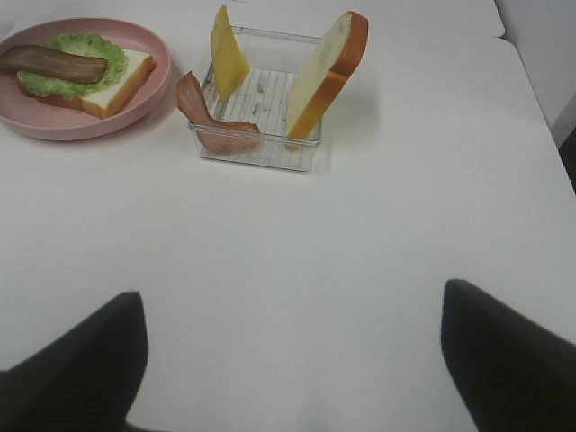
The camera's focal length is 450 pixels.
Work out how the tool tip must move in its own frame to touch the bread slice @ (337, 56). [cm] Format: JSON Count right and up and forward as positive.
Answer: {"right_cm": 5.2, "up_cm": 4.8, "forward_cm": 33.6}
